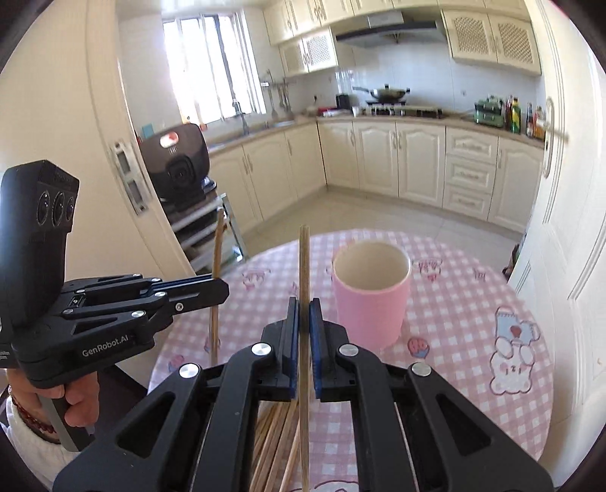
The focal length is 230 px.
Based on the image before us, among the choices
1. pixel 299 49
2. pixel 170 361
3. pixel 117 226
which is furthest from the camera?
pixel 299 49

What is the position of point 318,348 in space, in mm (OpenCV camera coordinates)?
(6, 38, 81)

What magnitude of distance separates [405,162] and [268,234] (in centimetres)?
126.2

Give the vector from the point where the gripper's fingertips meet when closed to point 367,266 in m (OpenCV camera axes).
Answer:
(0.071, -0.015, 0.123)

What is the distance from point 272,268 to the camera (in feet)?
1.35

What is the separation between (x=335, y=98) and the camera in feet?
7.32

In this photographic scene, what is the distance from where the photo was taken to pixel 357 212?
1920 mm

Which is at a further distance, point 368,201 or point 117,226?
point 368,201

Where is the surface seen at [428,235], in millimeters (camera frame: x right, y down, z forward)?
(897, -77, 1489)

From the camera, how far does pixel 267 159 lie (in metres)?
1.76

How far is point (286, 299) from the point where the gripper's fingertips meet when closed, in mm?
225

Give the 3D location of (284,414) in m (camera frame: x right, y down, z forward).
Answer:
(-0.019, 0.176, 0.198)

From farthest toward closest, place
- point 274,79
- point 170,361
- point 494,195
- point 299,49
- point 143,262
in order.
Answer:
1. point 274,79
2. point 299,49
3. point 494,195
4. point 143,262
5. point 170,361

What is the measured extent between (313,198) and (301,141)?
0.59 meters

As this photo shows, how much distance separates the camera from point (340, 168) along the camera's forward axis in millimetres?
2148

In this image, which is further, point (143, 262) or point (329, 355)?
point (143, 262)

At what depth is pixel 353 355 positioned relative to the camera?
0.249 ft

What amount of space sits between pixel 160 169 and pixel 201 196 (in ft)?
0.71

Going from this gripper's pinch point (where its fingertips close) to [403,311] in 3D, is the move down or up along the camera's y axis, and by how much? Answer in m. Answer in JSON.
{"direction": "down", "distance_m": 0.032}

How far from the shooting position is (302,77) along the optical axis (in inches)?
89.79

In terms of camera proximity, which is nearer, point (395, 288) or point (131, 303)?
point (131, 303)

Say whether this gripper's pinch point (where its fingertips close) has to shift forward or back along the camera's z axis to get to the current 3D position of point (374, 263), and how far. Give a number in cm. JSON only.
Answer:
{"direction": "forward", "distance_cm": 12.0}

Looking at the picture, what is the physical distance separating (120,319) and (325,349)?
0.300 feet

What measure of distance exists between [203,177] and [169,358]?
73.7 cm

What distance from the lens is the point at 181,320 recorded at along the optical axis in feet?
1.11

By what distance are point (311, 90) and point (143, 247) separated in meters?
2.77

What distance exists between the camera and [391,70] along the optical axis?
163.0 centimetres
